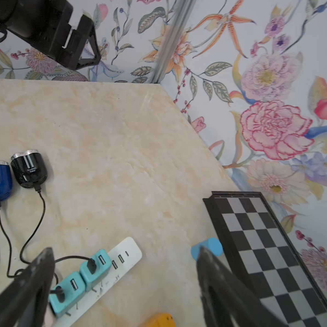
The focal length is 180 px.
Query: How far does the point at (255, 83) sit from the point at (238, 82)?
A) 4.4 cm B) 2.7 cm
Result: A)
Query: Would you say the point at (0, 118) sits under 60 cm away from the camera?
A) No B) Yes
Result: B)
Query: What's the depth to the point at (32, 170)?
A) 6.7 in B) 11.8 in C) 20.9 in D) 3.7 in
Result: B)
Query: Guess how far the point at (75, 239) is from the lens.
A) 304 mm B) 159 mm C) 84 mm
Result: A)
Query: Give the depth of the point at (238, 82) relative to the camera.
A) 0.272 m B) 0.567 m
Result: B)
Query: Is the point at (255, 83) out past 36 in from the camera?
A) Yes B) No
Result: B)
